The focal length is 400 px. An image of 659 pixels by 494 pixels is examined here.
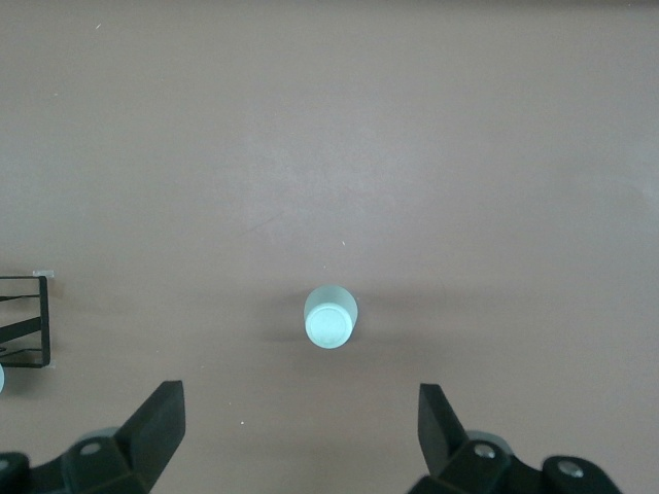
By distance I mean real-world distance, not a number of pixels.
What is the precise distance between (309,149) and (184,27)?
23.9 centimetres

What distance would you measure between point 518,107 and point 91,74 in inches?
23.22

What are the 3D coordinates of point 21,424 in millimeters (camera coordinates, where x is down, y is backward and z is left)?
(260, -583, 458)

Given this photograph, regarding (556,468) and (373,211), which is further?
(373,211)

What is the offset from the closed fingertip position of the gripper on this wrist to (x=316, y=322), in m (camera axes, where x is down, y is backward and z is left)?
(0.029, -0.312, 0.008)

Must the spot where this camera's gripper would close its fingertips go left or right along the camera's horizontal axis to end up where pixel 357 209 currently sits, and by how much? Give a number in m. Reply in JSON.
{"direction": "right", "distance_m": 0.046}

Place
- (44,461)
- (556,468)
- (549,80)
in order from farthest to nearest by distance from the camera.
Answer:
(44,461), (549,80), (556,468)

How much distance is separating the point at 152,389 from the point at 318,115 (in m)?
0.458

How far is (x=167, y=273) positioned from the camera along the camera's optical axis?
0.564 meters

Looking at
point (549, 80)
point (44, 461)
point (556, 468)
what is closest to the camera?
point (556, 468)

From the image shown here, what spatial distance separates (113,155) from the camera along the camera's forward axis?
1.818 ft

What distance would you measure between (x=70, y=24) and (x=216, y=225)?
13.44 inches

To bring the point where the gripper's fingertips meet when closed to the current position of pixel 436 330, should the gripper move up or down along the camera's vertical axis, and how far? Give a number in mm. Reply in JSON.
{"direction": "down", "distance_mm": 56}

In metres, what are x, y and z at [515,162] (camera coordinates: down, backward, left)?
(-0.119, -0.543, -0.251)

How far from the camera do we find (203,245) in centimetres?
56.0

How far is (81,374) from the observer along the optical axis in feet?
1.890

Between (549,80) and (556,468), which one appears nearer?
(556,468)

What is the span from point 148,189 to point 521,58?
0.543 m

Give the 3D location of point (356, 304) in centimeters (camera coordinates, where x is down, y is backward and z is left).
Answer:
(7.8, -56.0, -3.5)

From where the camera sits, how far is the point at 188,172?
1.816 ft

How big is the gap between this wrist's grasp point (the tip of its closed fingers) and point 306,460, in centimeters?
48.4

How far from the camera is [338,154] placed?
1.796 feet

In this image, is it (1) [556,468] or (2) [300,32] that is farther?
(2) [300,32]

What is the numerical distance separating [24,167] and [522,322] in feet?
2.415

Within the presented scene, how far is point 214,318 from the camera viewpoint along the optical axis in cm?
56.6

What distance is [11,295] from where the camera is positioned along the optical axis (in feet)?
1.858

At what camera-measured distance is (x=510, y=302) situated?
0.555 m
